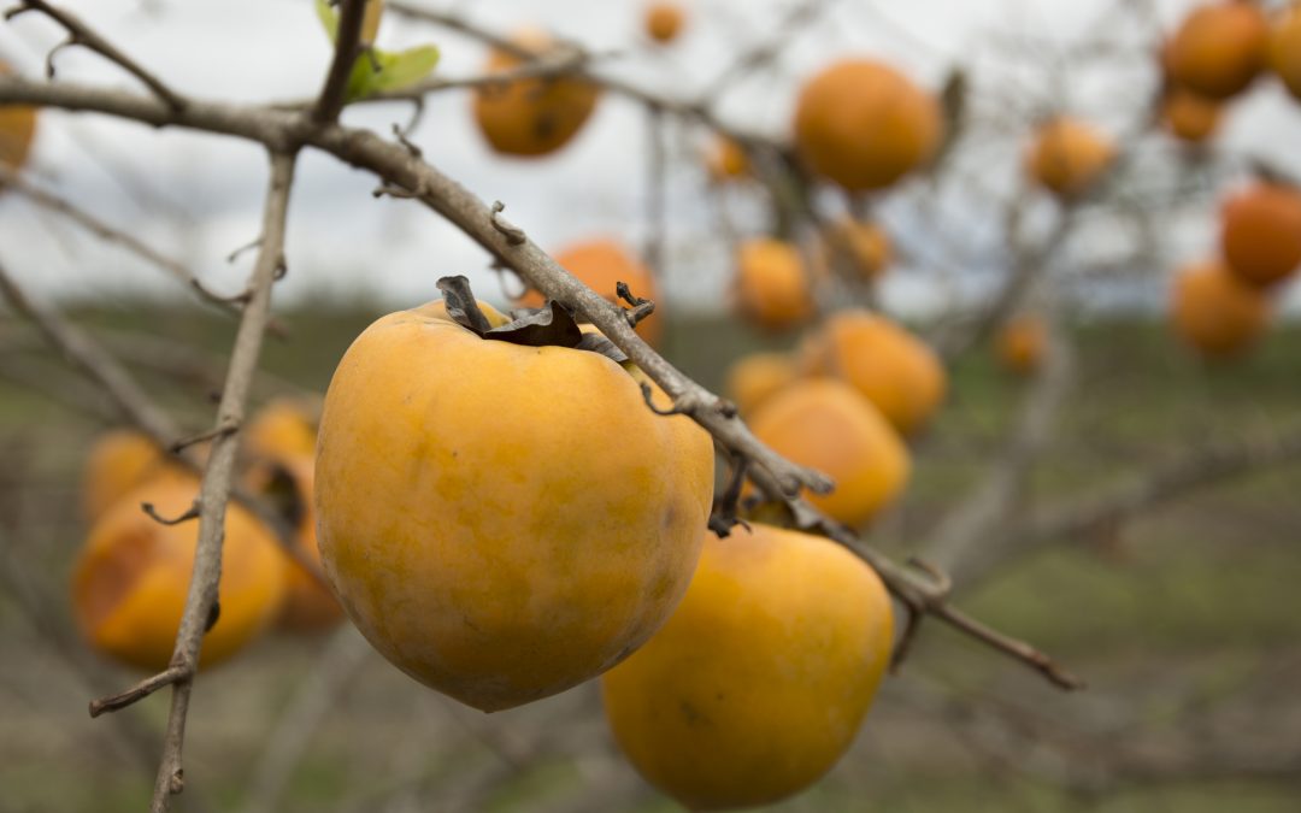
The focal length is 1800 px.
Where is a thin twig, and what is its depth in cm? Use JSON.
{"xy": [224, 476], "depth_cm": 35.6}
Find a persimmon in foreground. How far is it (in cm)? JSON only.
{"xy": [504, 501], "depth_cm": 32.8}
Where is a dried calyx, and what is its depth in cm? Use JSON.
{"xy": [524, 323], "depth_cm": 34.4}
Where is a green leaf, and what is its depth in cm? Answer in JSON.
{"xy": [389, 70], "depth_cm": 43.0}
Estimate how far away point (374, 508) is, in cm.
33.4
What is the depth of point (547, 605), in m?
0.332
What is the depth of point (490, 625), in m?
0.332
